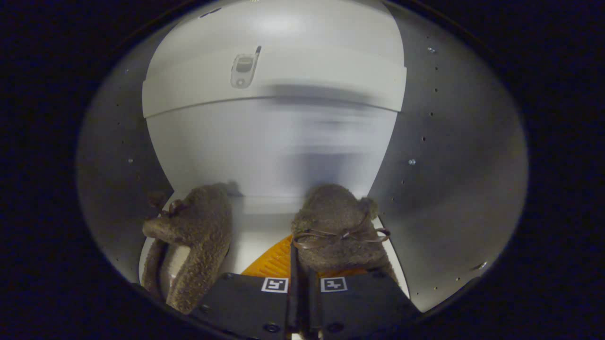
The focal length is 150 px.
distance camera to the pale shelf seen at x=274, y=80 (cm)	12.2
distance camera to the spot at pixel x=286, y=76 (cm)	12.0
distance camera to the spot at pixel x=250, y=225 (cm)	18.1
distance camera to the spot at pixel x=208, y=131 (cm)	14.8
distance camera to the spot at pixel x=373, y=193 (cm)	21.3
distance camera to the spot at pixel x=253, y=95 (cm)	12.9
